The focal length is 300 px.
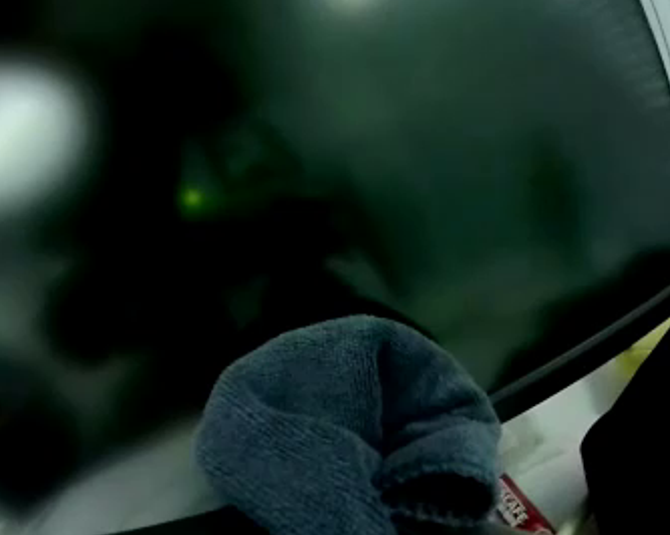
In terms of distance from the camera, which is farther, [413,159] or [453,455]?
[413,159]

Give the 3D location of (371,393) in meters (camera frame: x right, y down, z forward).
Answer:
(0.012, 0.041, 0.094)

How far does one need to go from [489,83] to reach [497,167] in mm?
34

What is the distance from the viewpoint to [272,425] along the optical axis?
0.079 meters

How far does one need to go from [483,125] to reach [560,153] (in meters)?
0.042

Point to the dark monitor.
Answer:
(254,95)

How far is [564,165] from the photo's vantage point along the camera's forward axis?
4.74 inches

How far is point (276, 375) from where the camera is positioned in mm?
94

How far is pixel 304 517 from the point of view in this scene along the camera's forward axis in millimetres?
62

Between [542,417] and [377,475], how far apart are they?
0.629ft

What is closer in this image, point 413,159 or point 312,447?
point 312,447

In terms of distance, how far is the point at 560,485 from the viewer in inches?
5.82

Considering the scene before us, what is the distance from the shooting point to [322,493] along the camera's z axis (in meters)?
0.067

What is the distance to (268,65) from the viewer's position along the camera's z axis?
100 mm

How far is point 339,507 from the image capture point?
6.5cm

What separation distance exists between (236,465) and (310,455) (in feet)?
0.072

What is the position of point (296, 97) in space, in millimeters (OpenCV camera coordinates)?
(-13, -59, 103)

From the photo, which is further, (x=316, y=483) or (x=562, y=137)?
(x=562, y=137)
